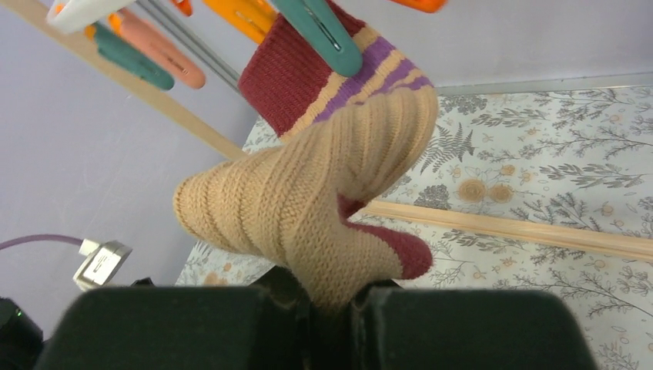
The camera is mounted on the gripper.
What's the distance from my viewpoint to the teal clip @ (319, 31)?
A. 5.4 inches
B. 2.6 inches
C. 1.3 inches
A.
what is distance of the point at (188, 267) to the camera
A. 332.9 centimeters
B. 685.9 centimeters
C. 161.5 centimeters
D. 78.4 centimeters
D.
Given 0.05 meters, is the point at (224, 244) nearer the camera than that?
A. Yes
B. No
B.
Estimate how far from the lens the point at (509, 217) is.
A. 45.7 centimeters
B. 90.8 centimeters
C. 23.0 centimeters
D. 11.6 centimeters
A.
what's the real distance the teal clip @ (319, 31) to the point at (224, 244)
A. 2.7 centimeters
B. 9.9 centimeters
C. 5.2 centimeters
B.
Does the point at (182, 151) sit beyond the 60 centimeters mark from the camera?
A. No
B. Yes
B.
